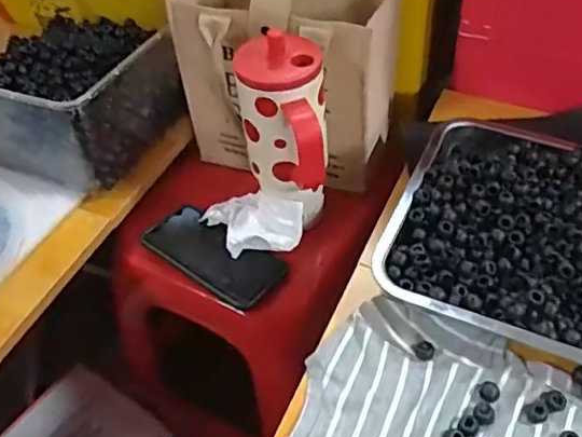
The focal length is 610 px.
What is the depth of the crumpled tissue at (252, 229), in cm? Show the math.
Endpoints: (201, 220), (302, 208)
Actual span ≈ 11.4 cm
Apparent span = √((302 - 201)² + (220 - 208)²) = 102 px
Depth = focal length · actual span / apparent span = 610 · 11.4 / 102 = 68.2 cm
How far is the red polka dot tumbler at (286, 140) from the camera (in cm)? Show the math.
Endpoints: (293, 34), (303, 228)
Actual span ≈ 19.8 cm
Apparent span = √((303 - 293)² + (228 - 34)²) = 194 px
Depth = focal length · actual span / apparent span = 610 · 19.8 / 194 = 62.3 cm
